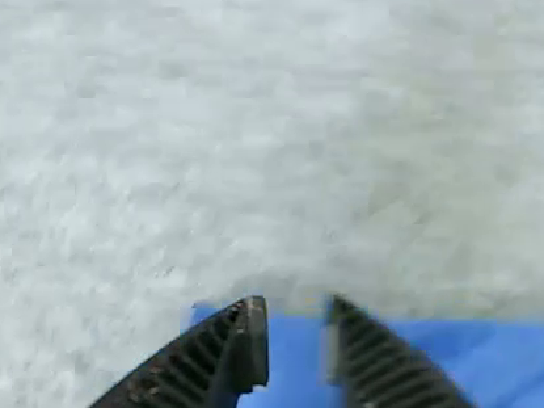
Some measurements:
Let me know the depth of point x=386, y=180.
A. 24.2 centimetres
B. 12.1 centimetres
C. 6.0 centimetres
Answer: A
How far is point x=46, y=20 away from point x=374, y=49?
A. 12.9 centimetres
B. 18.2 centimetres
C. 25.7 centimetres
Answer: A
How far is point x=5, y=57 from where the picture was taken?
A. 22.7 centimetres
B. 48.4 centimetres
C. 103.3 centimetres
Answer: A
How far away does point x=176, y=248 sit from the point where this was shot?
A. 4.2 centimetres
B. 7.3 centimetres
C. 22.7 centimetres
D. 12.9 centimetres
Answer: C
